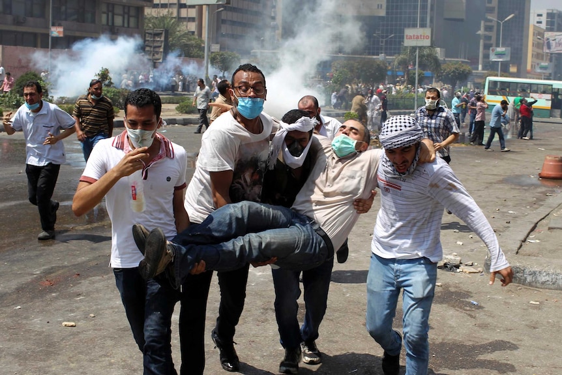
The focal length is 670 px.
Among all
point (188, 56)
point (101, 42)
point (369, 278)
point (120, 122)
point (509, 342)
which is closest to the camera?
point (369, 278)

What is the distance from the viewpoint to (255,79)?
148 inches

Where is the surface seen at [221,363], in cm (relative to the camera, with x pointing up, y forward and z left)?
(-110, 420, 37)

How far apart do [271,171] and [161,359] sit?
123 cm

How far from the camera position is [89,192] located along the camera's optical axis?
3123mm

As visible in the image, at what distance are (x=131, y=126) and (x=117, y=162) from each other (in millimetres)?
185

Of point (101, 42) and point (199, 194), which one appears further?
point (101, 42)

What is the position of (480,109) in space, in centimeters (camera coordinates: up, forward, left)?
(250, 2141, -637)

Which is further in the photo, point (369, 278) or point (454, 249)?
point (454, 249)

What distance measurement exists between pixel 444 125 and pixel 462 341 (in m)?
4.21

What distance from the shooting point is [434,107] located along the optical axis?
8.42m

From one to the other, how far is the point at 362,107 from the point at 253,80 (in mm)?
14942

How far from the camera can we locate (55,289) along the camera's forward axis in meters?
5.79

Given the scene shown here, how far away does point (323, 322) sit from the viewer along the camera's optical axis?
199 inches

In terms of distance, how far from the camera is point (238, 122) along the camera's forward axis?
3.64 m

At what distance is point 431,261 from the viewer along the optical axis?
142 inches

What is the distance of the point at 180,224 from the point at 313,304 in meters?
1.13

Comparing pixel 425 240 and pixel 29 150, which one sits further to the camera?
pixel 29 150

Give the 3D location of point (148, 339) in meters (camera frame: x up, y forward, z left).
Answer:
(-0.73, 3.21, 0.64)

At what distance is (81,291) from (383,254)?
10.1 feet

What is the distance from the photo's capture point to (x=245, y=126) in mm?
3703

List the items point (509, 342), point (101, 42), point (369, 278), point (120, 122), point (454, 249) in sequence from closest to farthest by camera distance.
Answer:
point (369, 278), point (509, 342), point (454, 249), point (120, 122), point (101, 42)

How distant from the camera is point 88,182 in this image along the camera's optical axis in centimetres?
320
